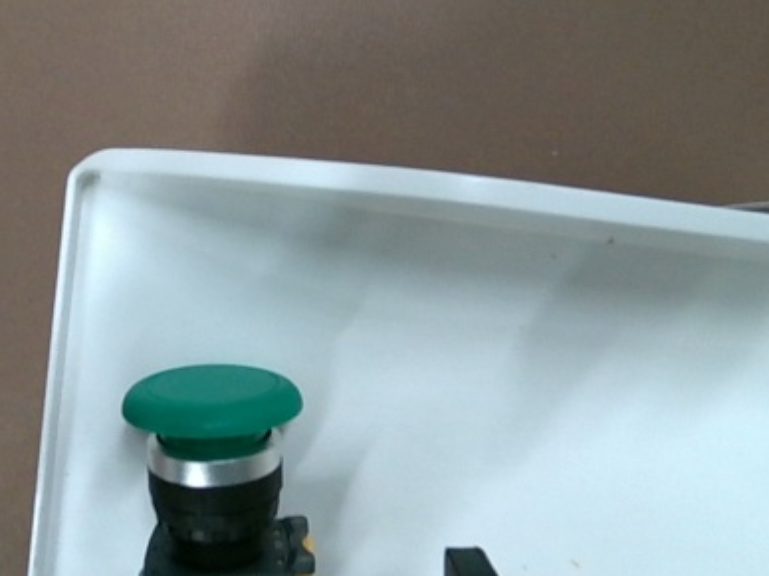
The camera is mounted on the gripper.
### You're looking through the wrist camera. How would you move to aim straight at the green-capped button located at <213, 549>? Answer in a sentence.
Getting the TCP in line with the green-capped button located at <213, 549> takes 0.2 centimeters left and 0.5 centimeters up.

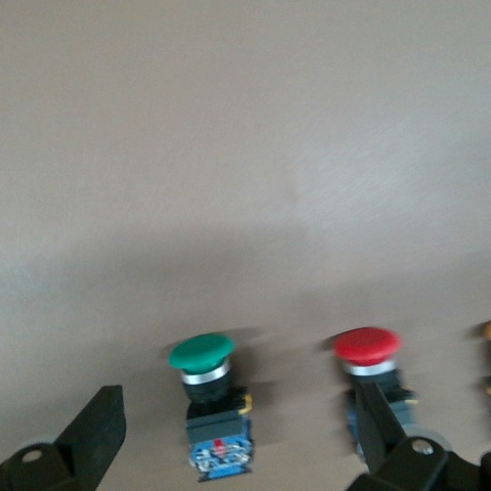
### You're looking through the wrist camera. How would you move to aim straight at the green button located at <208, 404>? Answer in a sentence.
Getting the TCP in line with the green button located at <208, 404> takes 2.3 centimeters left and 4.0 centimeters down.

